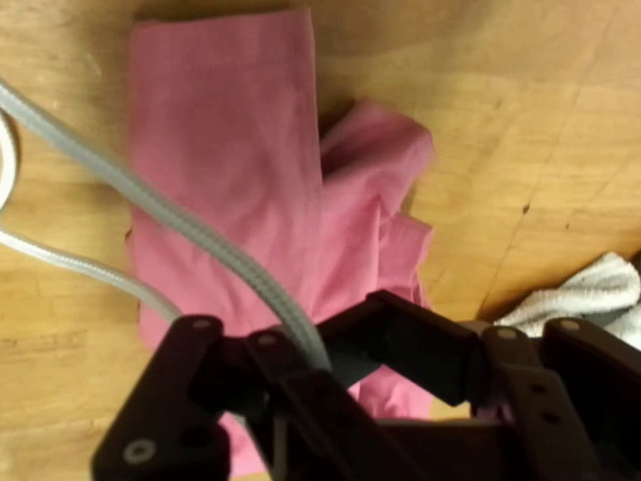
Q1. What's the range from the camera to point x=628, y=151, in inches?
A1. 12.6in

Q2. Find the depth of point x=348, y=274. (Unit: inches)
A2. 10.0in

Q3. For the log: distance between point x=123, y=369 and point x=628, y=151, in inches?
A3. 13.3in

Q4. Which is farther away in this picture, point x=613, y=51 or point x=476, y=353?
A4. point x=613, y=51

